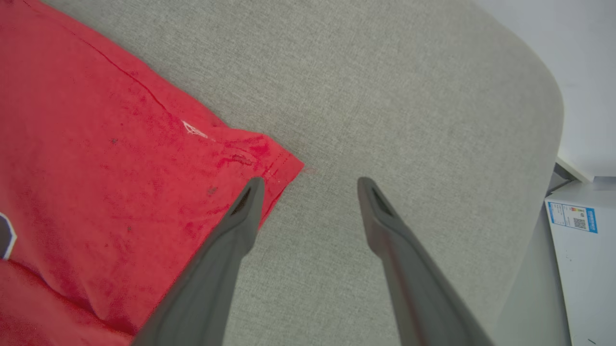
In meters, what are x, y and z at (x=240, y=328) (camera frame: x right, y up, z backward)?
(-0.054, -0.129, -0.187)

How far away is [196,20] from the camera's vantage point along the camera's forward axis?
0.573ft

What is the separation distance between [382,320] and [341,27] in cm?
26.0

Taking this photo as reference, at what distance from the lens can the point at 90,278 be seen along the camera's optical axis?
0.16 m

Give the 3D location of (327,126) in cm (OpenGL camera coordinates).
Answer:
(1.6, 3.6, -19.4)

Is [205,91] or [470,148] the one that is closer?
[205,91]

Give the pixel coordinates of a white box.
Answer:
(582, 230)

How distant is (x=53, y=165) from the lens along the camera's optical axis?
15.5 cm

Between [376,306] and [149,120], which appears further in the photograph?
[376,306]

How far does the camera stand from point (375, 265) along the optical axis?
20.5 centimetres

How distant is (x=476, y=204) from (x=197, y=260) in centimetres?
25.4

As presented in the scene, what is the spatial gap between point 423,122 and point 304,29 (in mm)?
132

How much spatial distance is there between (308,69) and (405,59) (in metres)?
0.09

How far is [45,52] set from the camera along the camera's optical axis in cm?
15.5

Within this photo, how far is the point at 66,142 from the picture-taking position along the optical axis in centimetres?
15.7

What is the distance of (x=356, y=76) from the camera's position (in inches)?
7.90

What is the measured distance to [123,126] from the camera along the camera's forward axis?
0.16 metres
